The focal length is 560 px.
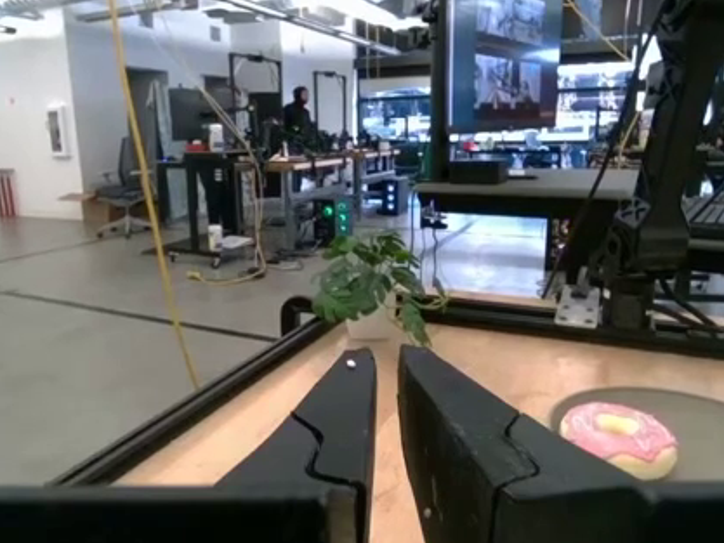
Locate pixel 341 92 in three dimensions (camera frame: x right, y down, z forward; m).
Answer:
(-0.196, -1.631, 5.097)

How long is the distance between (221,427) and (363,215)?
4.45m

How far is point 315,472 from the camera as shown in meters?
0.06

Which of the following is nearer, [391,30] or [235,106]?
[235,106]

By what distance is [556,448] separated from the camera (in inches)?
2.66

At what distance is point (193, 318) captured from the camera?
3.14 m

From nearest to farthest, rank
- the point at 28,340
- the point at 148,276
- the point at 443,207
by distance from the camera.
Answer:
the point at 443,207, the point at 28,340, the point at 148,276

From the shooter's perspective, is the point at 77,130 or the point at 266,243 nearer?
the point at 266,243

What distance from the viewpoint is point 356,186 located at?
4.76 m

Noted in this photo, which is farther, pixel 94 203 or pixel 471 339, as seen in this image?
pixel 94 203

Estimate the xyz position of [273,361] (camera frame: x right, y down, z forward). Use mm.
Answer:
(-102, 103, 639)

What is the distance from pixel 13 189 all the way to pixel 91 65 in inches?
59.06

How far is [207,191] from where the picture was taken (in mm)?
4522

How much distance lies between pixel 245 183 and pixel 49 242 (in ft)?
6.50

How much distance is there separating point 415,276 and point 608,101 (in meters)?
4.22

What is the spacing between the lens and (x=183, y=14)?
5.04m

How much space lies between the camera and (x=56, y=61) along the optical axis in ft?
16.98

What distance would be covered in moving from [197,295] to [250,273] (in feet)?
1.89

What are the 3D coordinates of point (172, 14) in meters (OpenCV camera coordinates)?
(-1.744, -2.366, 5.018)

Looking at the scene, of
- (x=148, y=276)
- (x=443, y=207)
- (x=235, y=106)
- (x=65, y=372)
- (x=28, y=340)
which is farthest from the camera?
(x=235, y=106)

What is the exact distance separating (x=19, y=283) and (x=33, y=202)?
2048mm

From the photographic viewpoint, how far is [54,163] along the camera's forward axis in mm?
5420

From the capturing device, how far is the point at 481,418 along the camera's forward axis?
0.07 metres
